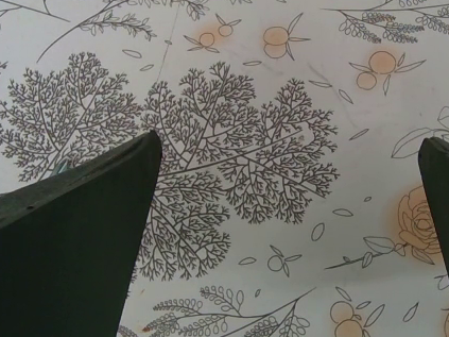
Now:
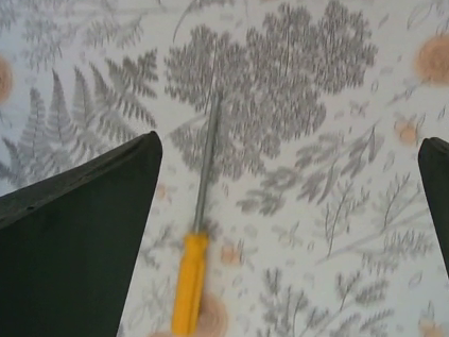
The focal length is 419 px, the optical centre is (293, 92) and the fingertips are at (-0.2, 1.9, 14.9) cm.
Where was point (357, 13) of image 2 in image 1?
[323, 111]
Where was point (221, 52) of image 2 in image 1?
[102, 101]
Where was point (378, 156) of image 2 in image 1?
out of view
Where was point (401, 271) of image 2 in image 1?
out of view
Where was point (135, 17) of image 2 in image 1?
out of view
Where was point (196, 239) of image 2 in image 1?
out of view
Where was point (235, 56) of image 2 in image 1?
[120, 115]
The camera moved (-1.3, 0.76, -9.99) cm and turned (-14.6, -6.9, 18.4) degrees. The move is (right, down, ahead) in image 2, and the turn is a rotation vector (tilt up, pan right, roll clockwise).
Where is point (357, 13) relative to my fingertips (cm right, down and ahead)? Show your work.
In image 1: (323, 111)
Lens distortion: small
Corrected for the turn = (323, 111) rotated by (14.6, 6.9, -18.4) degrees = (362, -15)
Disparity in y = -15 - 13 = -28 px
Pixels from centre = -15 - 92 = -107 px
Depth = (focal length * move down - pixels from centre * move ahead) / disparity = (419 * 0.76 - (-107) * (-9.99)) / (-28) = (318.44 - 1068.93) / (-28) = -750.49 / (-28) = 26.8 cm
Right of the camera = (x - centre x) * depth / focal length = (357 - 293) * 26.8 / 419 = 4.1 cm
Down from the camera = (y - centre y) * depth / focal length = (13 - 92) * 26.8 / 419 = -5.1 cm
From the fingertips = (right, down, depth) - fingertips = (4.1, -5.1, 26.8) - (-0.2, 1.9, 14.9) = (4.3, -7.0, 11.9) cm
Between the fingers? no
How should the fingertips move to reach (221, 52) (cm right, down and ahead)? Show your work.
In image 1: (102, 101)
Lens distortion: small
Corrected for the turn = (102, 101) rotated by (14.6, 6.9, -18.4) degrees = (153, 47)
Disparity in x = 153 - 221 = -68 px
Pixels from centre = 153 - 293 = -140 px
Depth = (focal length * move right - pixels from centre * move ahead) / disparity = (419 * (-1.3) - (-140) * (-9.99)) / (-68) = (-544.7 - 1398.6) / (-68) = -1943.3 / (-68) = 28.6 cm
Right of the camera = (x - centre x) * depth / focal length = (221 - 293) * 28.6 / 419 = -4.9 cm
Down from the camera = (y - centre y) * depth / focal length = (52 - 92) * 28.6 / 419 = -2.7 cm
From the fingertips = (right, down, depth) - fingertips = (-4.9, -2.7, 28.6) - (-0.2, 1.9, 14.9) = (-4.7, -4.6, 13.7) cm
Between the fingers? no
